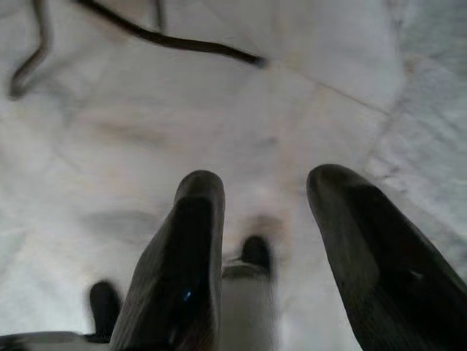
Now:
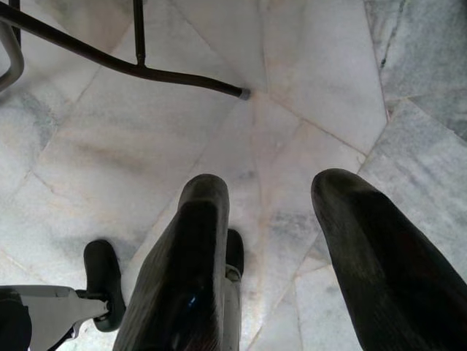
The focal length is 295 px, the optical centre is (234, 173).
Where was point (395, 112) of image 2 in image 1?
[415, 70]
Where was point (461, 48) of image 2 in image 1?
out of view
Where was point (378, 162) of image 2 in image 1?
[401, 121]
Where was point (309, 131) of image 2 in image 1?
[327, 94]
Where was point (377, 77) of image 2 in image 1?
[394, 36]
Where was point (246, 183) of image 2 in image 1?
[267, 149]
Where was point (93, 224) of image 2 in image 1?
[117, 200]
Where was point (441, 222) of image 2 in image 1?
out of view
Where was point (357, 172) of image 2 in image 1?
[380, 132]
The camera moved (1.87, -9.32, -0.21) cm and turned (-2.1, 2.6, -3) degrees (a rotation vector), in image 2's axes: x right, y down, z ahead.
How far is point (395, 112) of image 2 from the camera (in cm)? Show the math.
Match in image 1: (415, 70)
Lens distortion: small
Corrected for the turn = (415, 70) rotated by (2.1, -2.6, 3) degrees = (405, 70)
Parallax in y = 70 - 112 = -42 px
Pixels from centre = 70 - 173 = -103 px
Depth = (focal length · move down - pixels from centre · move ahead) / parallax = (295 · (-9.32) - (-103) · (-0.21)) / (-42) = (-2749.4 - 21.63) / (-42) = -2771.03 / (-42) = 66.0 cm
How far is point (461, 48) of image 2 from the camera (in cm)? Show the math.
Match in image 1: out of view, so can't triangulate
Estimated depth ≈ 65.8 cm
